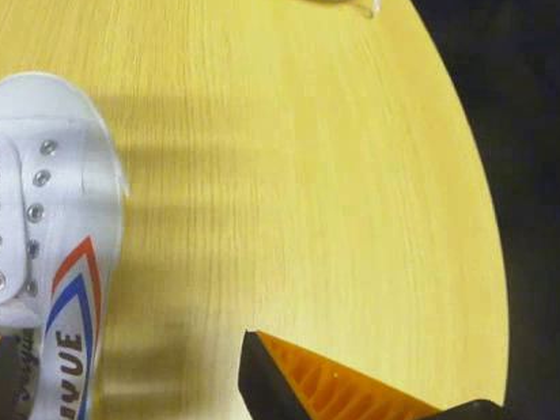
What's the camera depth reading for pixel (53, 224)? Round it. Reply in plain English. -> I'd say 17 cm.
Of the two, pixel (41, 369) and pixel (458, 377), which is closest to the camera? Reply in plain English. -> Pretty sure it's pixel (41, 369).
Length of the straight line joining pixel (477, 182) and pixel (215, 83)? Round it. Reply in plain English. -> My estimate is 22 cm.
Given 10 cm, is pixel (350, 118) nearer the camera than that? -> Nope.
how far away is pixel (215, 83) from the camera in this shot
Round it. Reply in plain English. -> It's 29 cm away.
Which is farther from the spot the photo was taken from, pixel (477, 182) or pixel (284, 204)? Reply in plain English. -> Probably pixel (477, 182).
